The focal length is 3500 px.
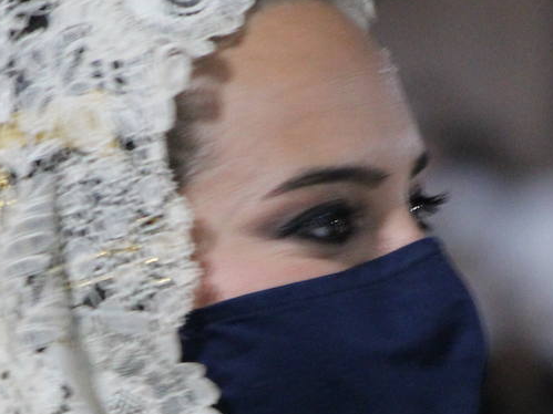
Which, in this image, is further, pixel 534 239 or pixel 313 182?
pixel 534 239

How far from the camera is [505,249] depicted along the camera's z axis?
1413 centimetres

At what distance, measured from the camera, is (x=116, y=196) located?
9.36 ft

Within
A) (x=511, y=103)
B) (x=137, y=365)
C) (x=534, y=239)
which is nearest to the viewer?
(x=137, y=365)

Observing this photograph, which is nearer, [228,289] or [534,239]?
[228,289]

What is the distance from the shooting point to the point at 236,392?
9.66 feet

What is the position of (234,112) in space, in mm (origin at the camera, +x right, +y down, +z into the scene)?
(-36, -80, 2956)

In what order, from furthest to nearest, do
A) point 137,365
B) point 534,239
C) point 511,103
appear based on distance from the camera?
point 511,103 > point 534,239 > point 137,365

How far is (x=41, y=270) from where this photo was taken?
9.27 ft

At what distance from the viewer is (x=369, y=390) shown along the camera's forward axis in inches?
119

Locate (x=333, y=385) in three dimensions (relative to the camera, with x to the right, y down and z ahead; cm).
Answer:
(5, 15, 300)

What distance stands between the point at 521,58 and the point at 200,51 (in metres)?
20.3

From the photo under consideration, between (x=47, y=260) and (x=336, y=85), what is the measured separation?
13.1 inches

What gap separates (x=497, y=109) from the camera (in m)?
22.5

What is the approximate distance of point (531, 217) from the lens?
14257mm

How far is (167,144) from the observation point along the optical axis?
9.57 feet

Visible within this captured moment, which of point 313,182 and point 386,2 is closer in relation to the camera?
point 313,182

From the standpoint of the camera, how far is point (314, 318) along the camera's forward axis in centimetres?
295

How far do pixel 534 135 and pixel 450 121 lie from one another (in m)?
6.54

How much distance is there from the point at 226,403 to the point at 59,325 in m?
0.19

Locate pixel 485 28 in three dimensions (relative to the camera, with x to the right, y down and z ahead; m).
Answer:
(1.39, -1.19, 23.38)

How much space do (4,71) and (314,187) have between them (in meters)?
0.28

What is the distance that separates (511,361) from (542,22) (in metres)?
10.3
